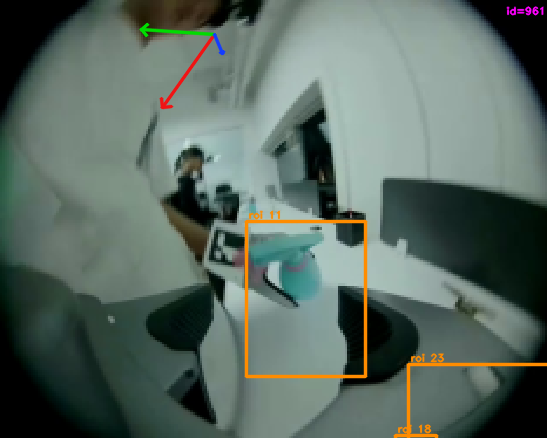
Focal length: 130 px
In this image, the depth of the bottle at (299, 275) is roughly 0.19 m.
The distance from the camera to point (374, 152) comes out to 0.50 m.
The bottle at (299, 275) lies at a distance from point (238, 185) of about 2.53 m.
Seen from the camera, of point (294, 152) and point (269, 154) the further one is point (269, 154).
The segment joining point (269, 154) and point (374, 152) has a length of 2.26 m.
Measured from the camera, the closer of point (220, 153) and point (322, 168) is point (322, 168).
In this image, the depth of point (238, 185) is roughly 2.49 m.
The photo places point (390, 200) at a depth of 0.32 m.
